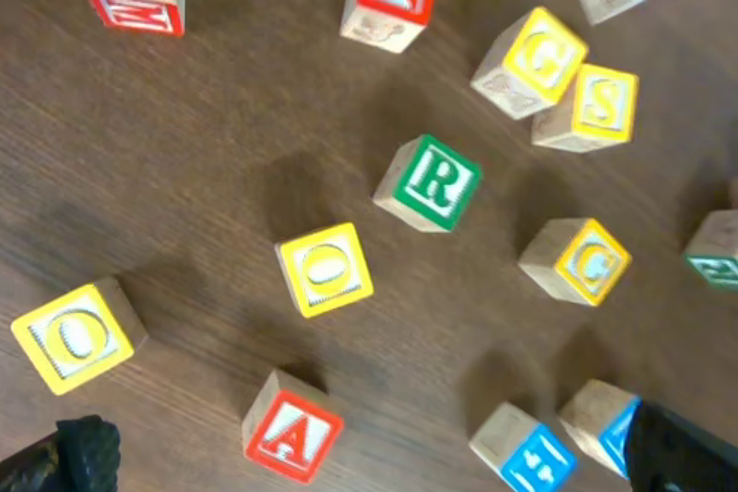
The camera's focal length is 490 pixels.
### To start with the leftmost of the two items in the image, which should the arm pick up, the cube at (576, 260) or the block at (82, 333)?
the block

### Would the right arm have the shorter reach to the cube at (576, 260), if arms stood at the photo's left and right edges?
yes

